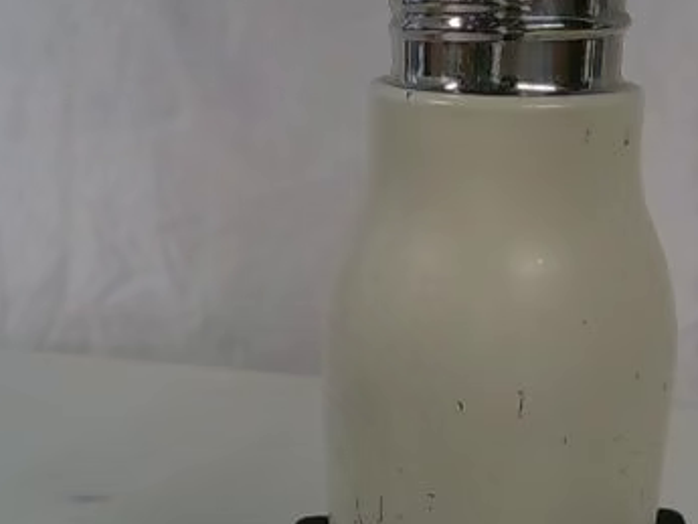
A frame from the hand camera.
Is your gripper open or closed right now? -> My gripper looks open, with its two dark tips spread wide apart.
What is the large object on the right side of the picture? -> It is a bottle with a shiny metal neck.
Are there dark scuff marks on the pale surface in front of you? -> Yes, several small ones.
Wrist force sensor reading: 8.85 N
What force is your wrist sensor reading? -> My wrist force sensor reads 8.85 N.
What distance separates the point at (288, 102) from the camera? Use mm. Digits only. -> 565
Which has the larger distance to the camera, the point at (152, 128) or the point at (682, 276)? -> point at (152, 128)
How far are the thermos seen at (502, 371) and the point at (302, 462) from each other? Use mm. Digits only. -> 334
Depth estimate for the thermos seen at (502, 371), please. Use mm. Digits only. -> 125
